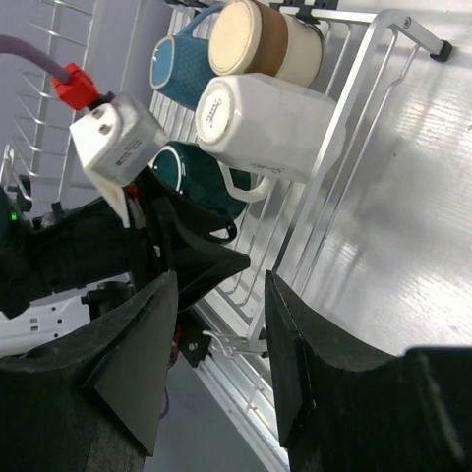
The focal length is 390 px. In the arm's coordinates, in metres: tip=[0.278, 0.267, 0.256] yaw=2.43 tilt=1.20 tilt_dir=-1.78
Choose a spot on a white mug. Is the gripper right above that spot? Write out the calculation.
White mug: at (261, 123)
Where the gripper would land: (468, 272)
Offset right in the image ≈ -0.081 m
Offset up in the image ≈ 0.109 m
Image right, in the arm's axes = (cos(yaw), sin(yaw)) = (cos(2.43), sin(2.43)) = (-0.757, 0.653)
Image up, in the arm's axes = (-sin(yaw), cos(yaw)) = (-0.653, -0.757)
Move = offset right × image right + offset up × image up = -0.081 × (-0.757, 0.653) + 0.109 × (-0.653, -0.757) = (-0.010, -0.135) m
New position = tip + move = (0.278, 0.267) + (-0.010, -0.135) = (0.268, 0.132) m
Distance to move = √((-0.010)² + (-0.135)²) = 0.135 m
Lined up (within 0.02 m)? 0.135 ≥ 0.02, so no
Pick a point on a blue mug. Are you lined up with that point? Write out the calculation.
Blue mug: at (182, 73)
Where the gripper would land: (468, 272)
Offset right in the image ≈ -0.187 m
Offset up in the image ≈ 0.189 m
Image right, in the arm's axes = (cos(yaw), sin(yaw)) = (cos(2.43), sin(2.43)) = (-0.757, 0.653)
Image up, in the arm's axes = (-sin(yaw), cos(yaw)) = (-0.653, -0.757)
Move = offset right × image right + offset up × image up = -0.187 × (-0.757, 0.653) + 0.189 × (-0.653, -0.757) = (0.018, -0.265) m
New position = tip + move = (0.278, 0.267) + (0.018, -0.265) = (0.296, 0.002) m
Distance to move = √(0.018² + (-0.265)²) = 0.266 m
Lined up (within 0.02 m)? 0.266 ≥ 0.02, so no
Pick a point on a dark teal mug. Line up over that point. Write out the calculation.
Dark teal mug: at (182, 166)
Where the gripper would land: (468, 272)
Offset right in the image ≈ -0.217 m
Offset up in the image ≈ 0.106 m
Image right, in the arm's axes = (cos(yaw), sin(yaw)) = (cos(2.43), sin(2.43)) = (-0.757, 0.653)
Image up, in the arm's axes = (-sin(yaw), cos(yaw)) = (-0.653, -0.757)
Move = offset right × image right + offset up × image up = -0.217 × (-0.757, 0.653) + 0.106 × (-0.653, -0.757) = (0.095, -0.222) m
New position = tip + move = (0.278, 0.267) + (0.095, -0.222) = (0.373, 0.045) m
Distance to move = √(0.095² + (-0.222)²) = 0.241 m
Lined up already (within 0.02 m)? 0.241 ≥ 0.02, so no
